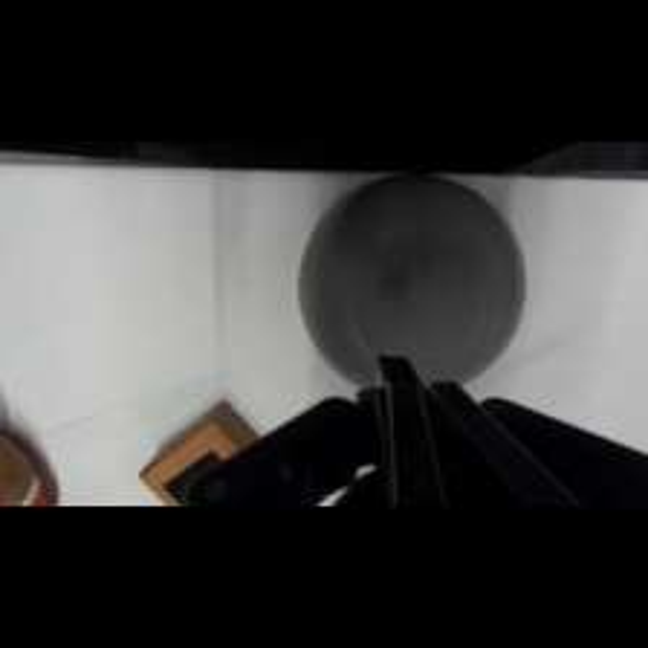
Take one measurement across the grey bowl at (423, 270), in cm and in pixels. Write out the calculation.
Actual size ≈ 15.2 cm
Edge pixels: (301, 284), (524, 277)
Apparent size = √((524 − 301)² + (284 − 277)²) = 223 px
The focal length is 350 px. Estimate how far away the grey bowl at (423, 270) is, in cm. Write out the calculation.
Depth = focal length × actual size / apparent size = 350 × 15.2 / 223 = 23.9 cm
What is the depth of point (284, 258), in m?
0.281
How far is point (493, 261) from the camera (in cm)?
22.9
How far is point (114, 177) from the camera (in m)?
0.274
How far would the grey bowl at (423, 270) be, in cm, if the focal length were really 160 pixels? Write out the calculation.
Depth = focal length × actual size / apparent size = 160 × 15.2 / 223 = 10.9 cm
